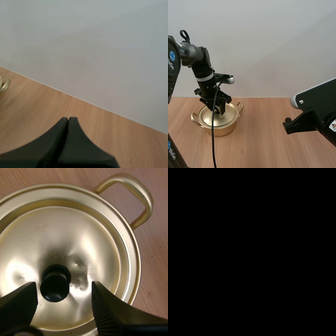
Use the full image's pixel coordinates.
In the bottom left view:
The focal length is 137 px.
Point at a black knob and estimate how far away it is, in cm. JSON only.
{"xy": [55, 283], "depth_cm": 10.7}
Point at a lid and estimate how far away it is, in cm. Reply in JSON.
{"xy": [69, 235], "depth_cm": 13.3}
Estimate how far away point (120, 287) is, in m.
0.15
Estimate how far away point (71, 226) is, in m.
0.13
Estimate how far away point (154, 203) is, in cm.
20.4
